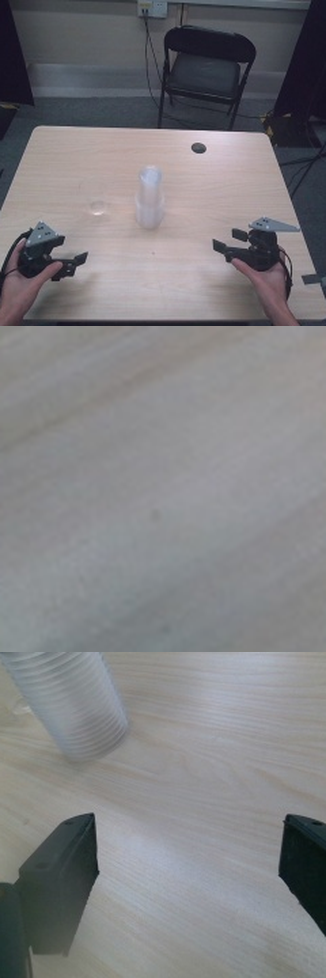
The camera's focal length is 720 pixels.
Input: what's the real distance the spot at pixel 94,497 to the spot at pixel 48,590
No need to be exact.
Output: approximately 2 cm
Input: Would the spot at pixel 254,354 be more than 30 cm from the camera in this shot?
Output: no
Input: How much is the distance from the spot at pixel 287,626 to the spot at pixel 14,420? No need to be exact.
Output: approximately 7 cm
